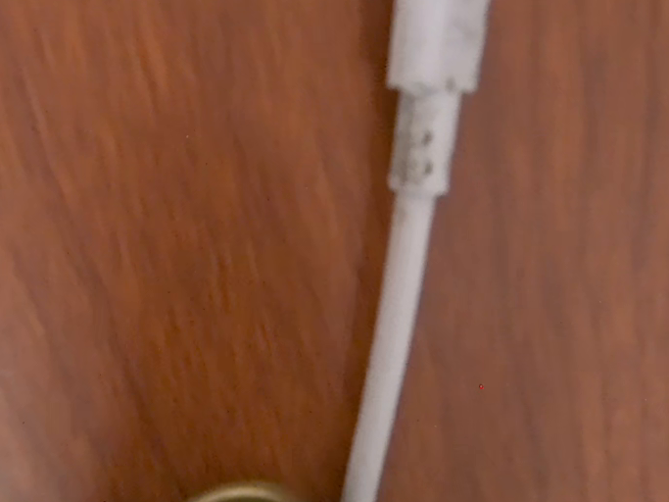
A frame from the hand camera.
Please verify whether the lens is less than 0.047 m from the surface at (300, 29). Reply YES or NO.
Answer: NO
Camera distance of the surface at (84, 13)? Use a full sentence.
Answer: By my estimate, the surface at (84, 13) is 0.071 m from the camera.
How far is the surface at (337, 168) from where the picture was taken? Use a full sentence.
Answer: In this image, the depth of the surface at (337, 168) is roughly 0.082 m.
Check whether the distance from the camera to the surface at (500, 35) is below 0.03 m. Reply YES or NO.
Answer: NO
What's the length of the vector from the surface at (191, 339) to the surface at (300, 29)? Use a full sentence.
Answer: distance from the surface at (191, 339) to the surface at (300, 29) is roughly 0.037 m
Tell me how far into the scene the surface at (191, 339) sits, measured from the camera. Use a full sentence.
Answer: Looking through the camera, the surface at (191, 339) is about 0.083 m away.
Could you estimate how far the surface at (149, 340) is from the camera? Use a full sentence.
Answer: The surface at (149, 340) appears at a camera distance of 0.082 m.
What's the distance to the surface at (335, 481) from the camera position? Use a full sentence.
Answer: In this image, the depth of the surface at (335, 481) is roughly 0.092 m.
